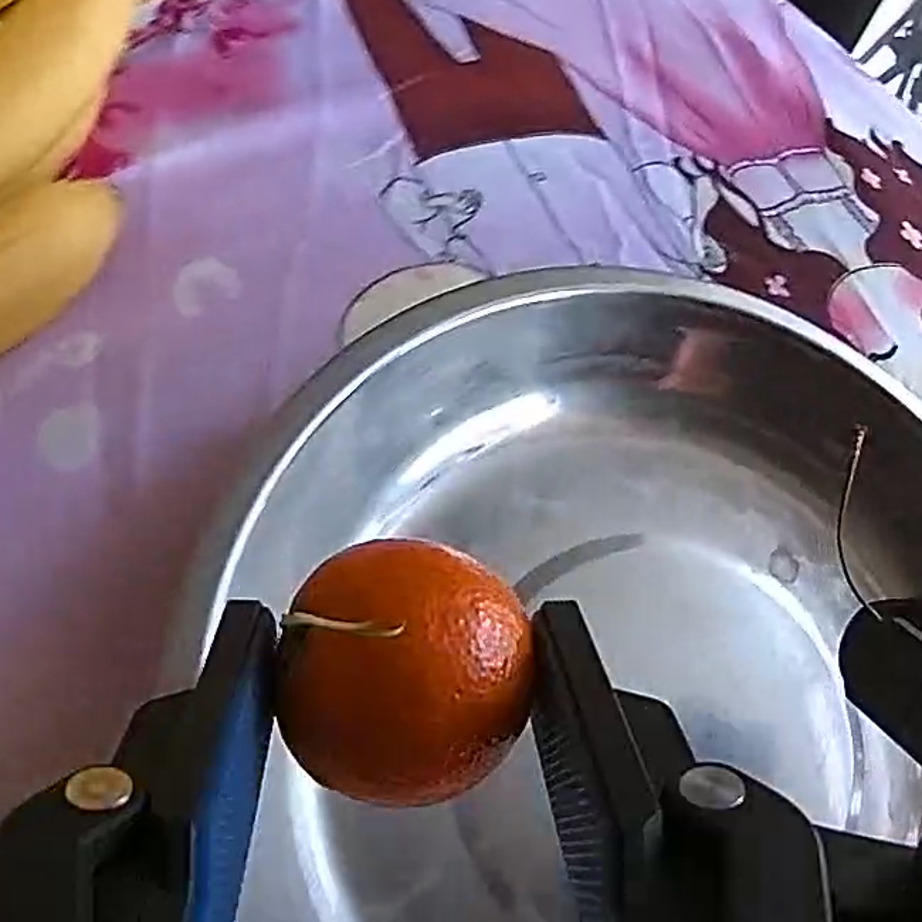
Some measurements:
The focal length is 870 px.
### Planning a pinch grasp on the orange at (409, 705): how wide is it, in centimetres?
It measures about 3.2 centimetres.

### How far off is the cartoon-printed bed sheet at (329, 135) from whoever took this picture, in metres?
I'd say 0.282 metres.

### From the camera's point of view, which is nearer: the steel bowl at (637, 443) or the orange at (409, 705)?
The orange, I think.

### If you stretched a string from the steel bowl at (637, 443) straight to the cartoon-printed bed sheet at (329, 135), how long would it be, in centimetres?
Best guess: 14.3 centimetres.

